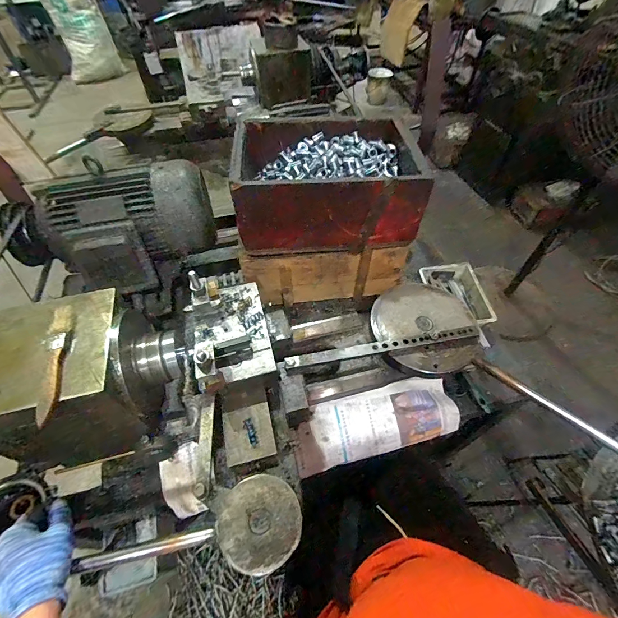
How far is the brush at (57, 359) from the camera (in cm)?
37.4
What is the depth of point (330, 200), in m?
0.605
